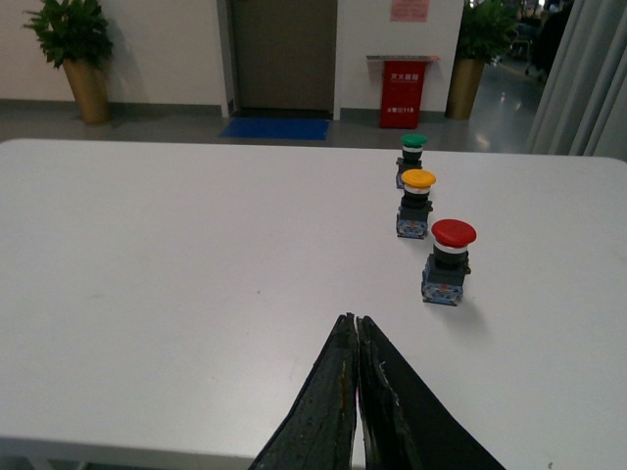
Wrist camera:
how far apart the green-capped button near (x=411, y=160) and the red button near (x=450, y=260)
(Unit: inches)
10.4 in
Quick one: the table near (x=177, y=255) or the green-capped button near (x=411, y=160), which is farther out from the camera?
the green-capped button
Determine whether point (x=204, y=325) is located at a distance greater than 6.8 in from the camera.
yes
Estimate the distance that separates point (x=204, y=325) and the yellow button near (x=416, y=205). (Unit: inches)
10.5 in
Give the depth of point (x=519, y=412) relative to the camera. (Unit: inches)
11.0 in
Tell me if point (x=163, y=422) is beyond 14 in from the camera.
no
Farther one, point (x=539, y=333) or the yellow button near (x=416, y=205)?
the yellow button near (x=416, y=205)
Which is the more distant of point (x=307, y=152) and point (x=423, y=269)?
point (x=307, y=152)
